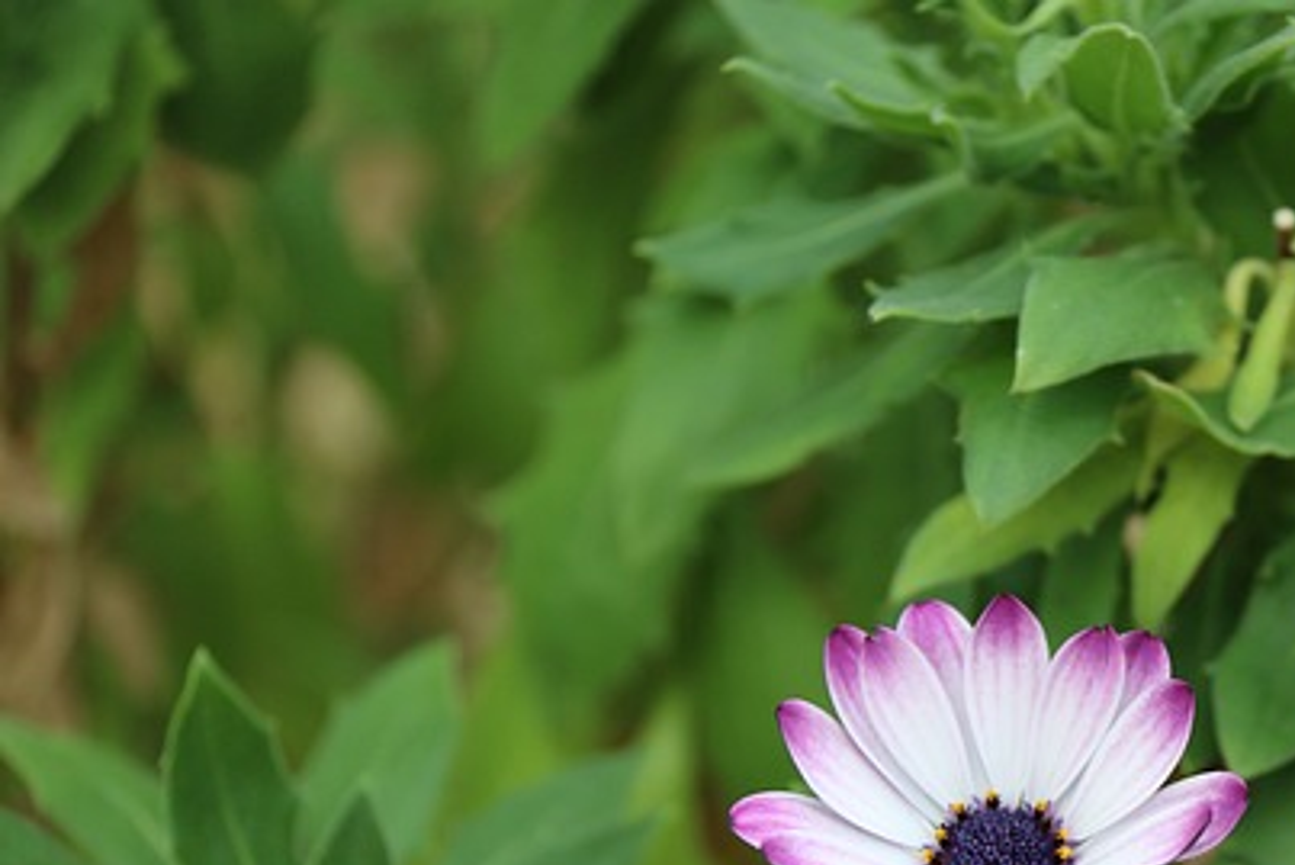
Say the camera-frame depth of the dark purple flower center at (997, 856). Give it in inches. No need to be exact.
16 in
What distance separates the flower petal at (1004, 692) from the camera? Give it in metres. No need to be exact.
0.41 m
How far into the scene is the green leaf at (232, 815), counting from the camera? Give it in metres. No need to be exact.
0.46 m
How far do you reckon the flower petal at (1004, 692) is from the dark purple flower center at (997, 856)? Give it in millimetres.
20 mm
